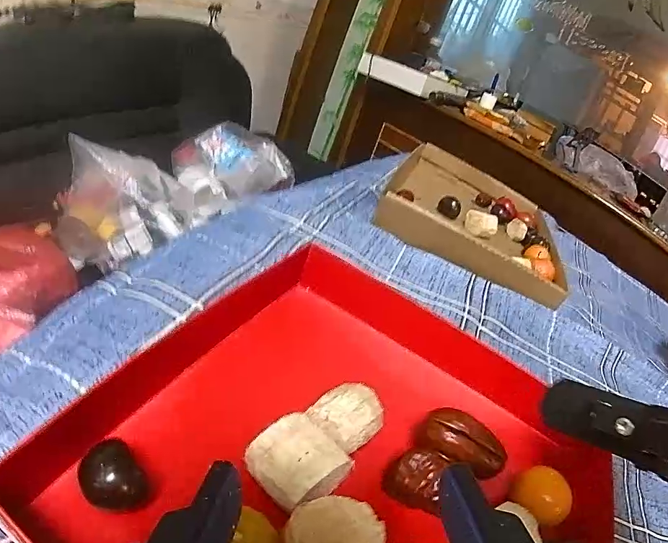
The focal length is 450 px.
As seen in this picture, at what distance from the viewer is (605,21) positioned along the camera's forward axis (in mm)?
856

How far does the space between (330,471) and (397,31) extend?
1232 mm

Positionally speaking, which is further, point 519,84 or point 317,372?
point 519,84

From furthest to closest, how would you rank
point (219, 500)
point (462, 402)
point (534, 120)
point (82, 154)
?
point (534, 120), point (82, 154), point (462, 402), point (219, 500)

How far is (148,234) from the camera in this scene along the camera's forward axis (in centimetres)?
71.2

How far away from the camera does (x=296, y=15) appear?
1.43 metres

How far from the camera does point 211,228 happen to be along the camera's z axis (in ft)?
1.05

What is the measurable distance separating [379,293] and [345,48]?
1296 millimetres

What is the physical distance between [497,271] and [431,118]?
761 mm

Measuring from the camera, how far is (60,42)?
0.75 m

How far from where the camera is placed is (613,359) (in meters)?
0.36

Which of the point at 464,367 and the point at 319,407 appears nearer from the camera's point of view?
the point at 319,407

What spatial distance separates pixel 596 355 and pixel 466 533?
36.1 cm

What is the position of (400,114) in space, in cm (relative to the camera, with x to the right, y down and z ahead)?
(16.9, -41.9, 111.1)

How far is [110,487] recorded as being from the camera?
125 mm

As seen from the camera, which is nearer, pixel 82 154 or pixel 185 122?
pixel 82 154

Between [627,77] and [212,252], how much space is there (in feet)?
3.68

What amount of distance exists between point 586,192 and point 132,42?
106.5cm

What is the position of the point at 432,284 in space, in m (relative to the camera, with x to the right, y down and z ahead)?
(0.083, 0.010, 0.372)

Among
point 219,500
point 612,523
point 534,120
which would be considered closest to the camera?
point 219,500

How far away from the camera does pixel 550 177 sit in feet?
2.86

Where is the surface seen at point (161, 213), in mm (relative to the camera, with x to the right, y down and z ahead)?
(-295, -108, 727)

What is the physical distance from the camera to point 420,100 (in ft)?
3.45
